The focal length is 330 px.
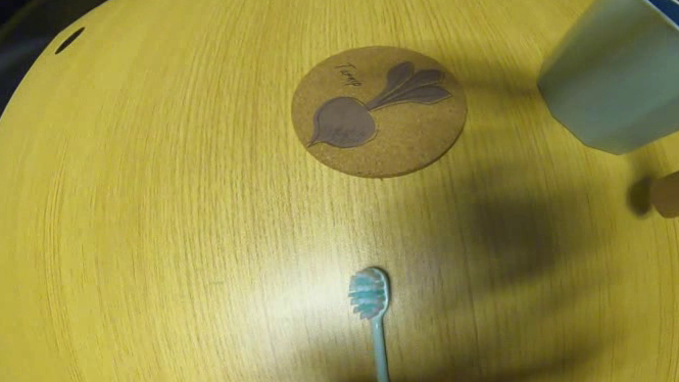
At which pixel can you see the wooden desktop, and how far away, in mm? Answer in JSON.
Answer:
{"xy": [144, 250], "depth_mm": 161}

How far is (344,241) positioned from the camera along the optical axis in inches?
5.67

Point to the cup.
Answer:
(634, 72)

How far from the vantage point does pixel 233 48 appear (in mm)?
191

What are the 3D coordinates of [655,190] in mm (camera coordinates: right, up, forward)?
(145, 14, 101)

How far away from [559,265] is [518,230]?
2.9 centimetres

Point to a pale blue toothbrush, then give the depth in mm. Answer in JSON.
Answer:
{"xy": [381, 373], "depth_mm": 122}

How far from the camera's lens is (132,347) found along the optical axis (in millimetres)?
147

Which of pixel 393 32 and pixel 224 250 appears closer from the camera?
pixel 224 250

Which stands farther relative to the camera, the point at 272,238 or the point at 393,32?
the point at 393,32

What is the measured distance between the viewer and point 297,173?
15.7 centimetres

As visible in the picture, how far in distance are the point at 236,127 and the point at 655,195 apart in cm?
21.6

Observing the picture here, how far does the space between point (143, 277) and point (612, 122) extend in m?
0.256

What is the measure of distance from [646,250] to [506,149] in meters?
0.107

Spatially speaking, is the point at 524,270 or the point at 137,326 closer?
the point at 524,270

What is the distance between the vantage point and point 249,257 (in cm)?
14.8

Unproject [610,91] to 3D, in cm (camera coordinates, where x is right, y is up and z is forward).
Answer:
(10.8, 5.9, 9.9)

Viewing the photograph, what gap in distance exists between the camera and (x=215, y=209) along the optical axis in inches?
6.26

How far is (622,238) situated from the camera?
0.125 metres

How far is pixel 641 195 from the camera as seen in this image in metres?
0.130

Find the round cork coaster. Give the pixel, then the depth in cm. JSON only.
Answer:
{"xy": [379, 110], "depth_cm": 15.9}
